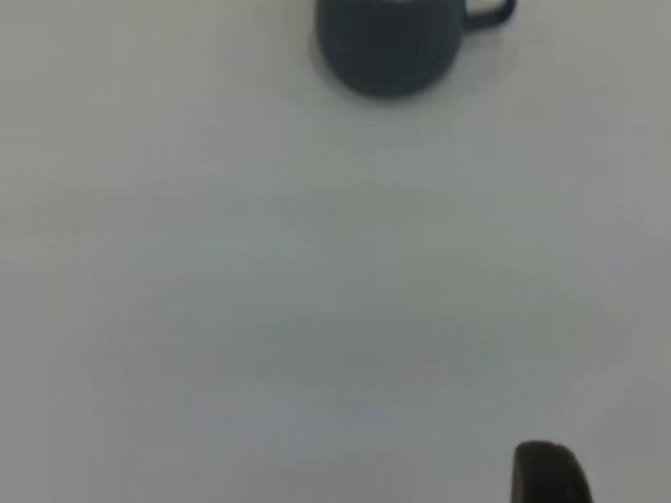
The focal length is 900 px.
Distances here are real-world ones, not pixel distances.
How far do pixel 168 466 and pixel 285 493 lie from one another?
0.062 m

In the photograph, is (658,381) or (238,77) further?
(238,77)

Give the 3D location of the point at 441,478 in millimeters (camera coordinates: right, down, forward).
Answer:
(55, 119, 463)

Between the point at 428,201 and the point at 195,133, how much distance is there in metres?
0.152

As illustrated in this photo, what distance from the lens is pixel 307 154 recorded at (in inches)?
22.42

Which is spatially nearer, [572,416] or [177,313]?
[572,416]

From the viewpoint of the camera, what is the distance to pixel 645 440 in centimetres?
47.3

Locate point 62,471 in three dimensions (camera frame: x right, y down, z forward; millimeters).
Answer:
(-139, 113, 469)

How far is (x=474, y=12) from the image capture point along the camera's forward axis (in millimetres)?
617

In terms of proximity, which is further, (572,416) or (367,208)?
(367,208)

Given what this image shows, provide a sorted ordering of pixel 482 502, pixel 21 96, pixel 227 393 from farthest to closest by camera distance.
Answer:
pixel 21 96, pixel 227 393, pixel 482 502

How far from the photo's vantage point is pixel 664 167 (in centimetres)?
56.4

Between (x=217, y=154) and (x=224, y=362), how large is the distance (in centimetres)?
14.0

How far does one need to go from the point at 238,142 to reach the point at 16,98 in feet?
0.465

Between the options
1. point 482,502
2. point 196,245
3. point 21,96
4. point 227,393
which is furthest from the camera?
point 21,96

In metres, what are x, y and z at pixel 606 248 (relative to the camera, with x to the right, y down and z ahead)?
(0.162, -0.002, 0.535)

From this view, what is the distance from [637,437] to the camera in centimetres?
47.4

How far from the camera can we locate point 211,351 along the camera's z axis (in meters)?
0.502

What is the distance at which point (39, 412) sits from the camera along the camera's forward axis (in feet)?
1.592

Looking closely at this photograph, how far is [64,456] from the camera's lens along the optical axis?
47.3cm

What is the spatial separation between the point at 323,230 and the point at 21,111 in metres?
0.206

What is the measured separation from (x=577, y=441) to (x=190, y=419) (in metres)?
0.206

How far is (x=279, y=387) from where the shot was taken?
491mm
